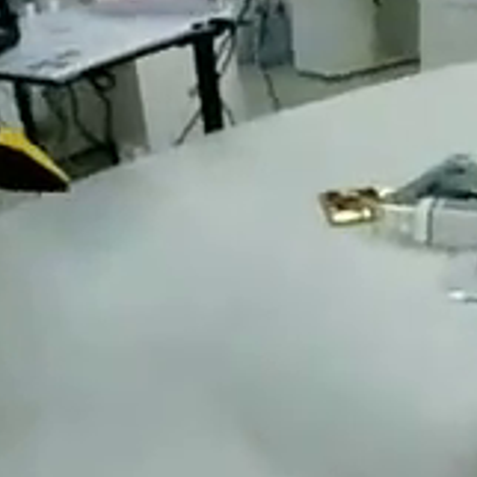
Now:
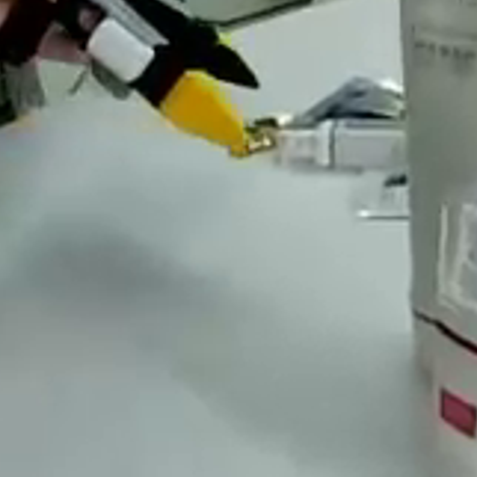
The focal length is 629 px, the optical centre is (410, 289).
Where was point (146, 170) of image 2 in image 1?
[247, 231]
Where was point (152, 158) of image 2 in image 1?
[252, 219]
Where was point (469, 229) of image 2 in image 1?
out of view
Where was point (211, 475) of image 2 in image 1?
out of view
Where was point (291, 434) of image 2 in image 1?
out of view
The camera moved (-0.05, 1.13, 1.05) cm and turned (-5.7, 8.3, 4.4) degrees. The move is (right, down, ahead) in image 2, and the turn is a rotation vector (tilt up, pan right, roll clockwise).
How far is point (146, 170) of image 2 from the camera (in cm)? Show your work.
In image 1: (247, 231)
Lens distortion: too large to triangulate
Estimated depth ~ 44.5 cm
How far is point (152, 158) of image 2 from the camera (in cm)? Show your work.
In image 1: (252, 219)
Lens distortion: too large to triangulate
Estimated depth ~ 46.2 cm
